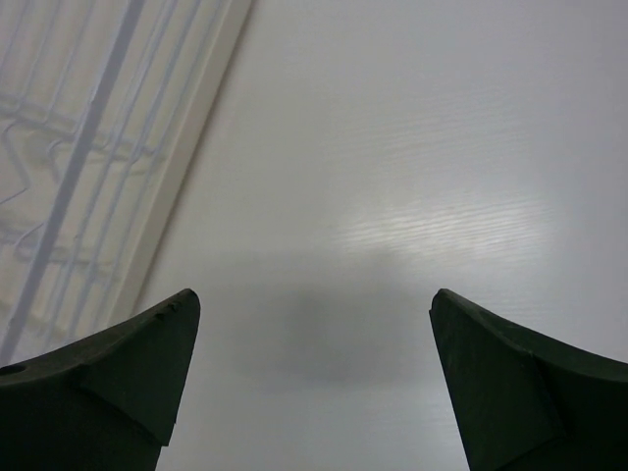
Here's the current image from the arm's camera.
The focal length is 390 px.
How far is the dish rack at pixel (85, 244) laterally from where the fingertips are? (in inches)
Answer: My estimate is 6.4 inches to the left.
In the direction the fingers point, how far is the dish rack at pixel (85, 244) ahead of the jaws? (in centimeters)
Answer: 9.6 centimeters more.
